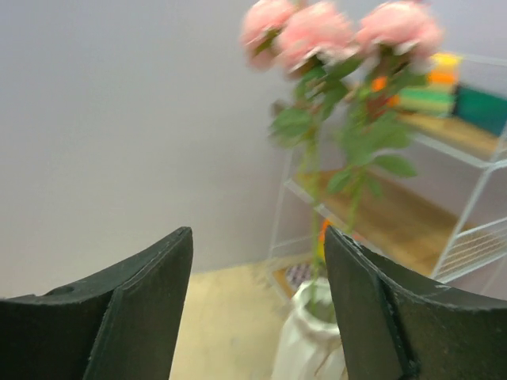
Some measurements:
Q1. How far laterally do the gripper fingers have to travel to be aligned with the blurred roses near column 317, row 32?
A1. right 5.2 cm

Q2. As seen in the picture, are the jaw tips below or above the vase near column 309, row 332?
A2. above

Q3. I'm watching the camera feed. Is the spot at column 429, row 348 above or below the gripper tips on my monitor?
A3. below

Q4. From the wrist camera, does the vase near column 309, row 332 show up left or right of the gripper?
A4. right

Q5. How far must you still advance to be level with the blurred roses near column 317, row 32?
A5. 20.6 cm

